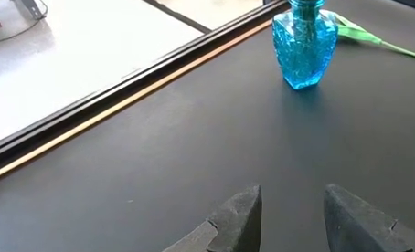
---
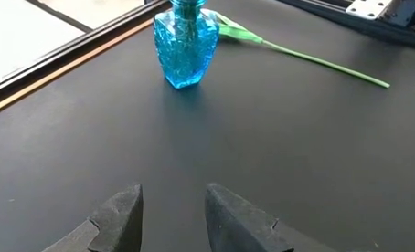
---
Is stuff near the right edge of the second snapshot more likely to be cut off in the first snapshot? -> yes
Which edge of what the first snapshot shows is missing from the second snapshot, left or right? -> left
